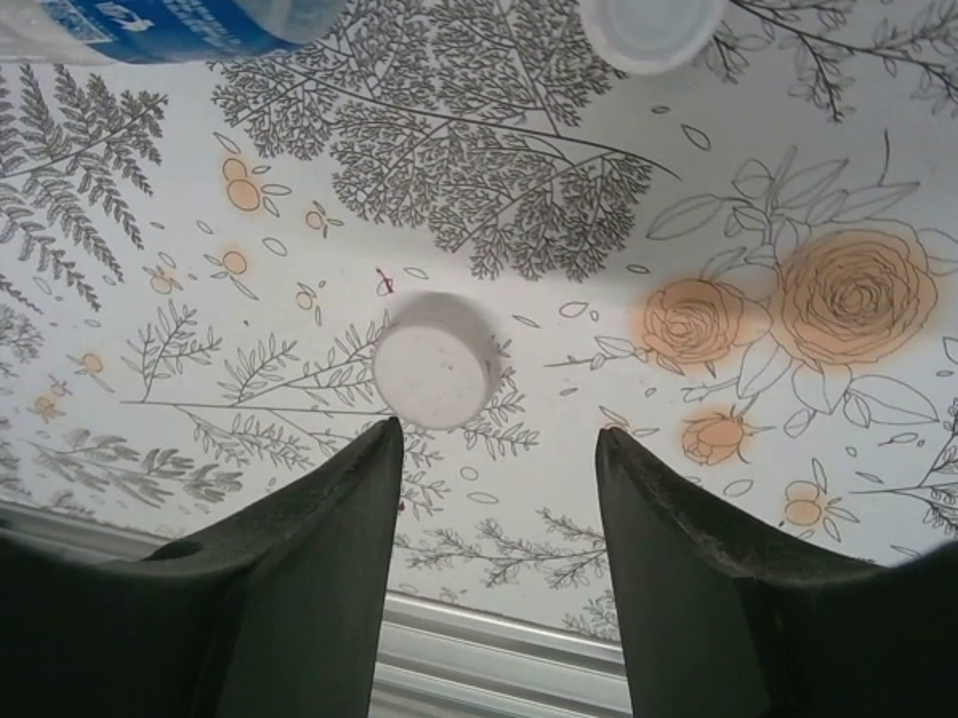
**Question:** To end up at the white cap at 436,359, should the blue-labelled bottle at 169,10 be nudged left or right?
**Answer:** Right.

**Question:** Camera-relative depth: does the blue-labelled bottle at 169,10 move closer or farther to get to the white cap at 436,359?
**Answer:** Farther.

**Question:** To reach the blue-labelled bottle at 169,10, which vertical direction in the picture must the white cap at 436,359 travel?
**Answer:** Up.

